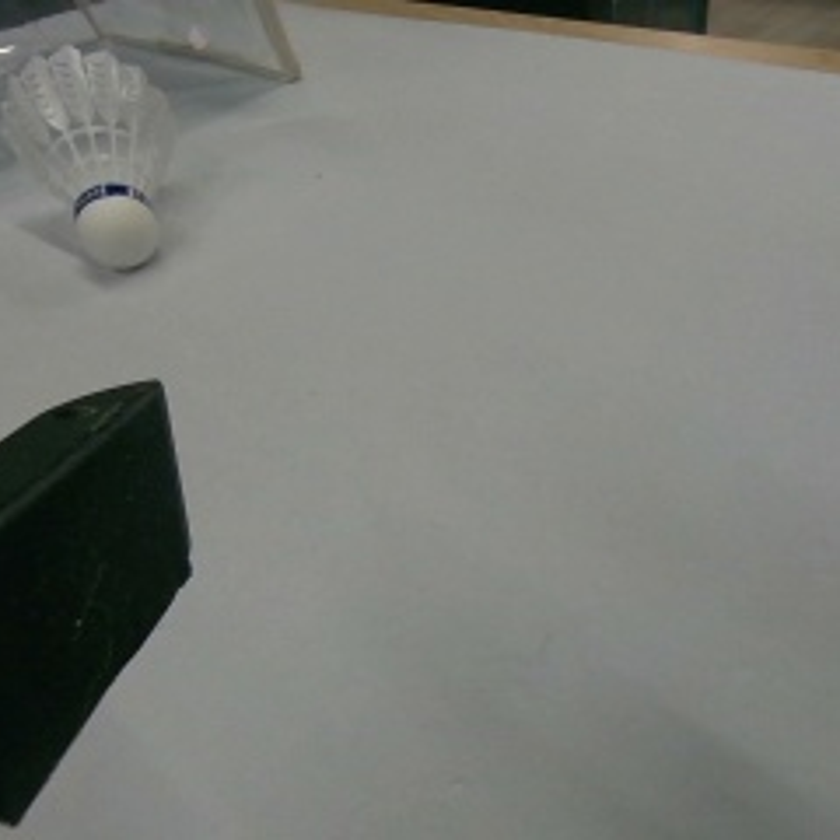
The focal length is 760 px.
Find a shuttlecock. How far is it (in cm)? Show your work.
Location: (96, 138)
Edges: (49, 189), (169, 104)
Apparent span = sqrt((169 - 49)^2 + (189 - 104)^2) = 147 px
True span ≈ 5.6 cm
Distance from the camera = focal length * true span / apparent span = 760 * 5.6 / 147 = 29.0 cm
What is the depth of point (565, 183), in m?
0.299
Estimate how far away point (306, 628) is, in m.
0.155
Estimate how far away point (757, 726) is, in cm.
13.1
